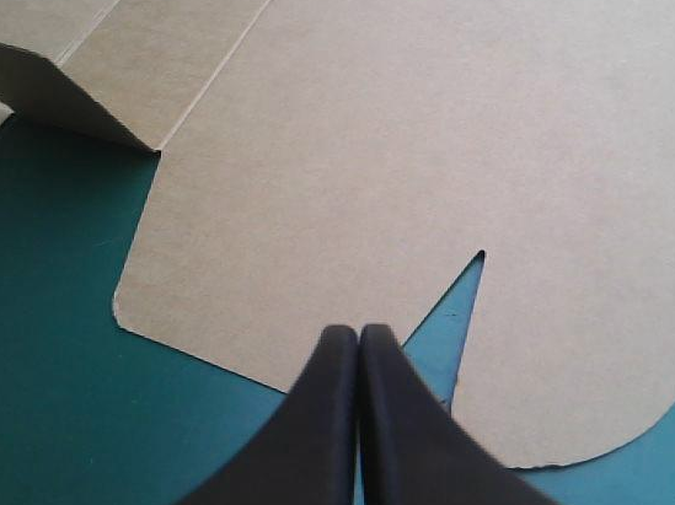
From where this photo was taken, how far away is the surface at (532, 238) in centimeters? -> 27.5 cm
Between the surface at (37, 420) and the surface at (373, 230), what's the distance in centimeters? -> 15.8 cm
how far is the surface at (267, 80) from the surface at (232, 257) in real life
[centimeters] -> 11.8 cm
